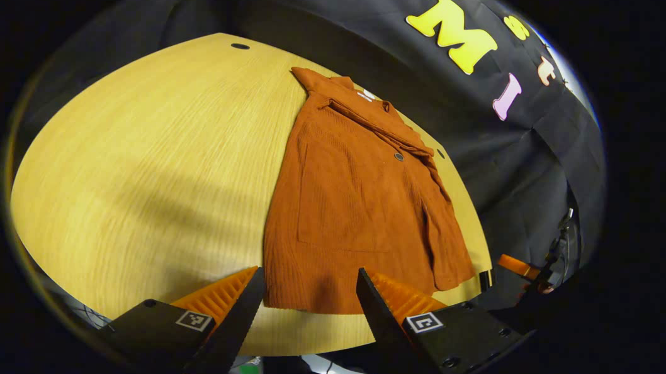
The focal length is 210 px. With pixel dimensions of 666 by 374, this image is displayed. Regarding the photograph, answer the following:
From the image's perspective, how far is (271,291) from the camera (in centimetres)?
13.1

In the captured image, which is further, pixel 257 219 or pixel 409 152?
pixel 409 152

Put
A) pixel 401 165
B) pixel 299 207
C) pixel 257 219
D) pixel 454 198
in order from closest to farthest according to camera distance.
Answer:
1. pixel 257 219
2. pixel 299 207
3. pixel 401 165
4. pixel 454 198

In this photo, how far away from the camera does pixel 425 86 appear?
0.591m

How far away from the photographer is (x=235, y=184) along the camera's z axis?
16.7cm

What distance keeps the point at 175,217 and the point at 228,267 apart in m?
0.061

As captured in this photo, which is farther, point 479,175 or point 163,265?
point 479,175

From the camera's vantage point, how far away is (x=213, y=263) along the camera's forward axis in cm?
11.9

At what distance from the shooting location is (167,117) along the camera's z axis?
15.3 centimetres

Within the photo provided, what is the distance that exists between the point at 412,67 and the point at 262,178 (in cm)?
65.1

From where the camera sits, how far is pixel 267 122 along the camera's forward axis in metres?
0.239

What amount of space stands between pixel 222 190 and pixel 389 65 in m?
0.652

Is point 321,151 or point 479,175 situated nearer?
point 321,151

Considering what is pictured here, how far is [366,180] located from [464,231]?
0.384m

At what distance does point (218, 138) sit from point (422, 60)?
0.665m

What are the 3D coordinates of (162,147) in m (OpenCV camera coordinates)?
(-0.159, -0.044, 0.135)

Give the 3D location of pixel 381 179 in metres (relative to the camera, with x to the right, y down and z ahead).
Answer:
(0.074, -0.013, 0.298)

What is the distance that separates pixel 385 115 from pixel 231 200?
42.8 cm

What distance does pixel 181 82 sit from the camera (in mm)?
188

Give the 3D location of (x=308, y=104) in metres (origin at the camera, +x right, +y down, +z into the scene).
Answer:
(-0.038, -0.152, 0.298)

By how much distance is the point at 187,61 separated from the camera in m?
0.221

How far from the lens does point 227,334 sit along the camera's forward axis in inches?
2.38

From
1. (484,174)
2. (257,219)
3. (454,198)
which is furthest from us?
(484,174)
